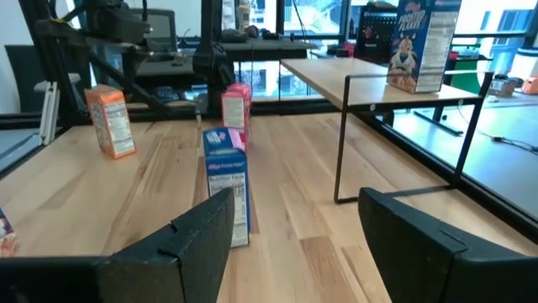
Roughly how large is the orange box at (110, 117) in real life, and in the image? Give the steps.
True span ≈ 13.4 cm
Edge pixels: (101, 84), (121, 155)
Span in pixels = √((121 - 101)² + (155 - 84)²) = 74 px
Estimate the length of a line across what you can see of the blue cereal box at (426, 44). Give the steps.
True span ≈ 8.1 cm
Edge pixels: (392, 38), (449, 49)
Span in pixels = √((449 - 392)² + (49 - 38)²) = 58 px
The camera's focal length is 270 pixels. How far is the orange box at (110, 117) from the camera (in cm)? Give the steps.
Depth = focal length × true span / span in pixels = 270 × 13.4 / 74 = 48.9 cm
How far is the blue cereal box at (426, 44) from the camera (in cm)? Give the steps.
Depth = focal length × true span / span in pixels = 270 × 8.1 / 58 = 37.7 cm
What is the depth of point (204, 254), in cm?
7.3
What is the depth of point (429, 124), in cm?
320.5
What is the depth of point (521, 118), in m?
3.33
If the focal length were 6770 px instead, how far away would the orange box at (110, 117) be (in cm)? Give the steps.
Depth = focal length × true span / span in pixels = 6770 × 13.4 / 74 = 1225.9 cm
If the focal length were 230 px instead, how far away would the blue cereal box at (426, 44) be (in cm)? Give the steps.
Depth = focal length × true span / span in pixels = 230 × 8.1 / 58 = 32.1 cm
